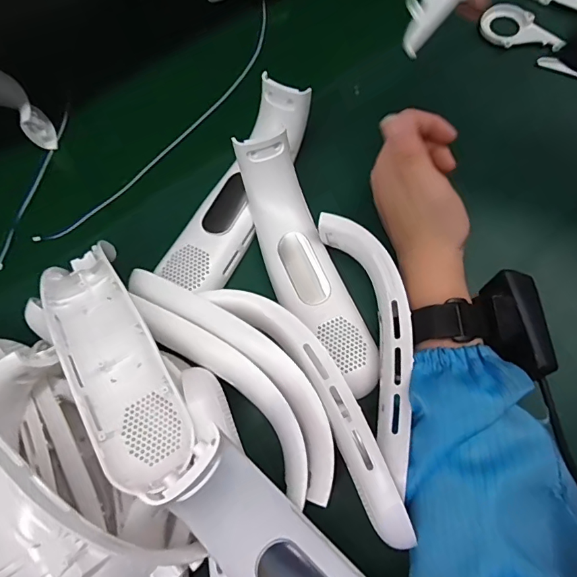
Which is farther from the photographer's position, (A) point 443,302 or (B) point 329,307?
(B) point 329,307

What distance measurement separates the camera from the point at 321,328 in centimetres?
31.3

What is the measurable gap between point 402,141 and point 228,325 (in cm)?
15.9

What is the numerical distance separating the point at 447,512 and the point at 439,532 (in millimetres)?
11

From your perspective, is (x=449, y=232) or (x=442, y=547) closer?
(x=442, y=547)

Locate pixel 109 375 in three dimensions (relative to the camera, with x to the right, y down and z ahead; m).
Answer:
(-0.108, 0.053, 0.282)

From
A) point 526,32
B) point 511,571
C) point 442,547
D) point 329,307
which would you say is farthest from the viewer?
point 526,32

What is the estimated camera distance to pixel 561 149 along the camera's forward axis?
1.455 feet

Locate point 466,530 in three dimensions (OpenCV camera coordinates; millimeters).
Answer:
(91, 122, 225)

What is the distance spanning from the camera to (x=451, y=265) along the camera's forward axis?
0.28m

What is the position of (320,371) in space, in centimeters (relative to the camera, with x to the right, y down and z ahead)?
(2.1, 5.2, 28.2)

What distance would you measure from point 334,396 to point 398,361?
4.5 cm

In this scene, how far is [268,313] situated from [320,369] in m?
0.05

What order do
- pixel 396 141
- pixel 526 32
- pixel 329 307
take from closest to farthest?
pixel 396 141, pixel 329 307, pixel 526 32

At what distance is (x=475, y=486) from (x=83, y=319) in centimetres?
25.5

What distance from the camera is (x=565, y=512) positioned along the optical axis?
0.781 ft

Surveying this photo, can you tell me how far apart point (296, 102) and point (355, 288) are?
0.499ft

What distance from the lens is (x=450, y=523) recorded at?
23.3 centimetres

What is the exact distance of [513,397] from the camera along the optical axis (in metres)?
0.23

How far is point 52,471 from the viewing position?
11.02 inches

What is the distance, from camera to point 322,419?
27.8 centimetres

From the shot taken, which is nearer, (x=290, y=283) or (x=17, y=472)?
(x=17, y=472)

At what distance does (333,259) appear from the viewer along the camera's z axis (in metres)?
0.35
